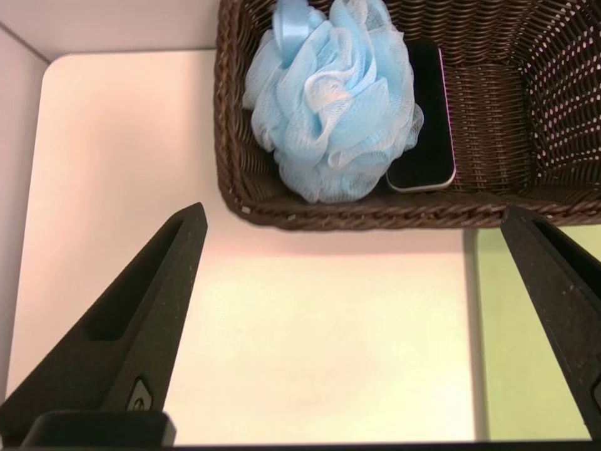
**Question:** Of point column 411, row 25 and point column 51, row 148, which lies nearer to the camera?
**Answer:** Point column 411, row 25

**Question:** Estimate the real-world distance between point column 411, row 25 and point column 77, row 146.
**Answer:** 0.344 m

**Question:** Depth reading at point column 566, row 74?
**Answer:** 0.325 m

